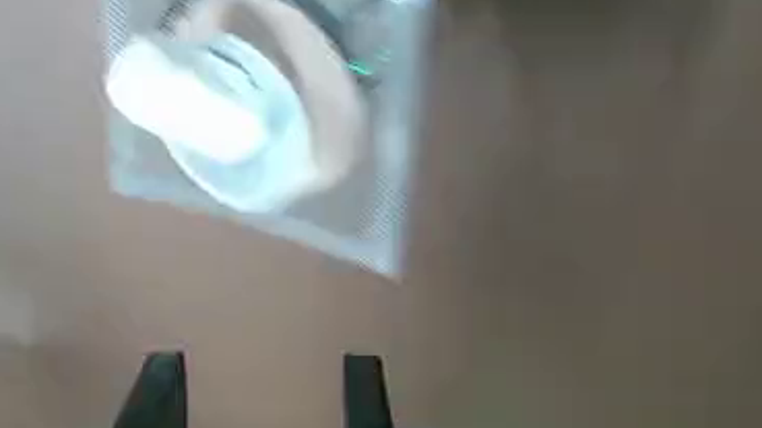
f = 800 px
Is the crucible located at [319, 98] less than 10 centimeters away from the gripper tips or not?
No.

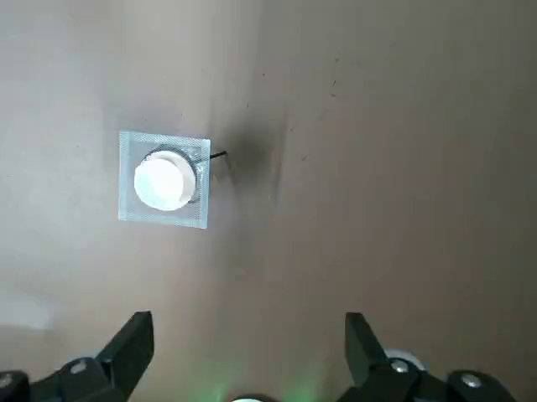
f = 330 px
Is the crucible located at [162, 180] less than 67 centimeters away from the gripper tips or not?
Yes.

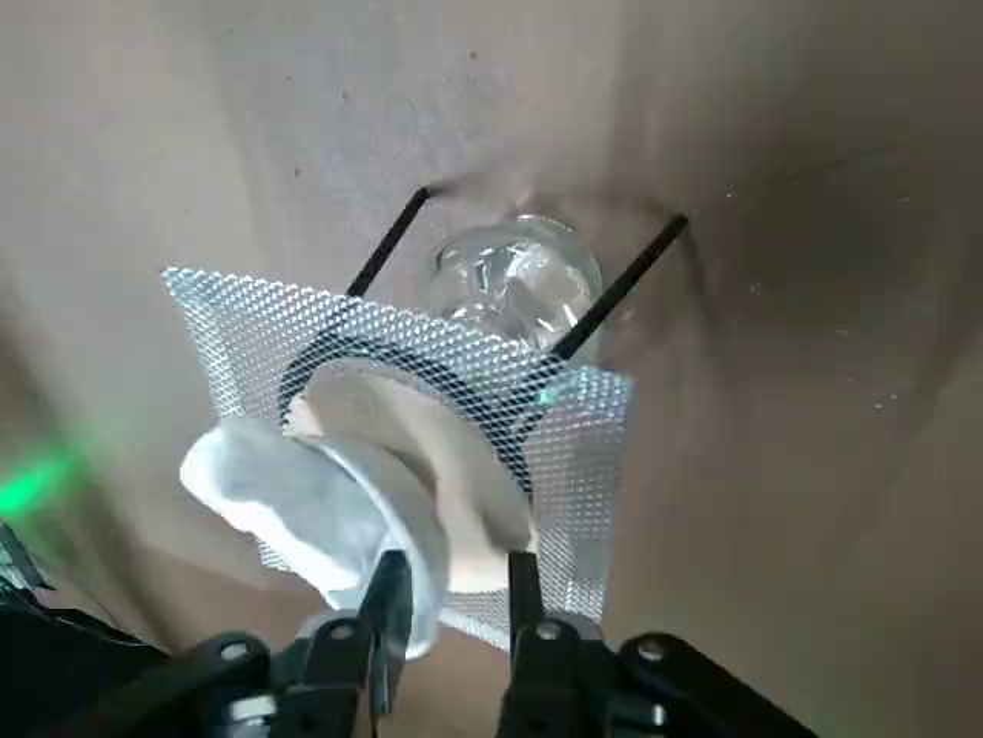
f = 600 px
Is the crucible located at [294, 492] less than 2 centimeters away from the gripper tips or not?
No.

